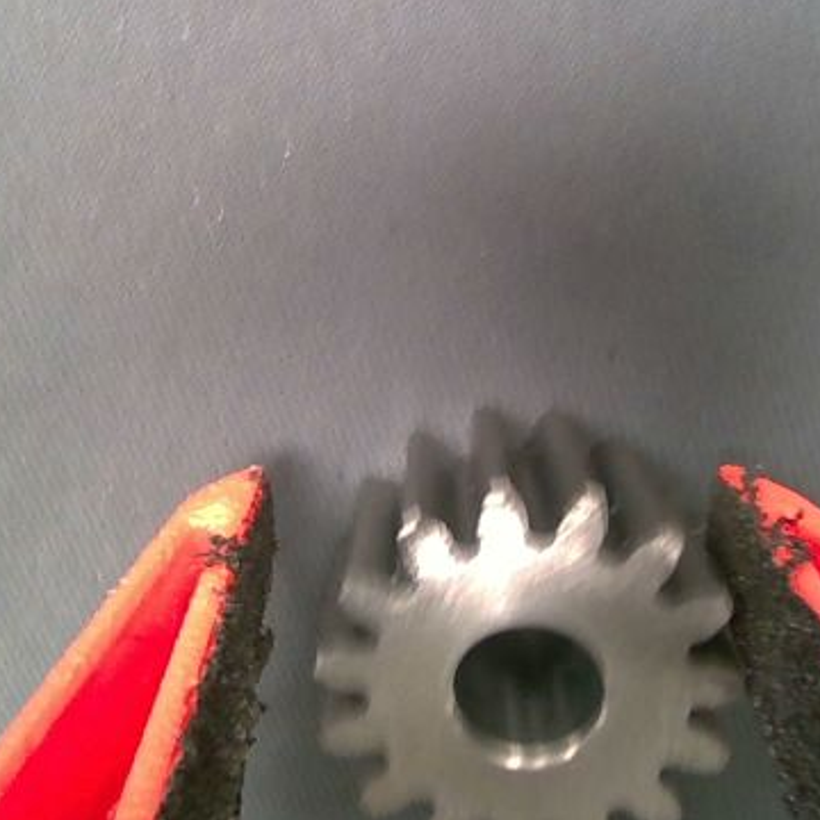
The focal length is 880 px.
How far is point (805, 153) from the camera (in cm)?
9.9
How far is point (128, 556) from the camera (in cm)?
10.8
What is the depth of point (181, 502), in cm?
10.6
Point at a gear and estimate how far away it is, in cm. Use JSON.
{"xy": [522, 670], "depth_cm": 8.9}
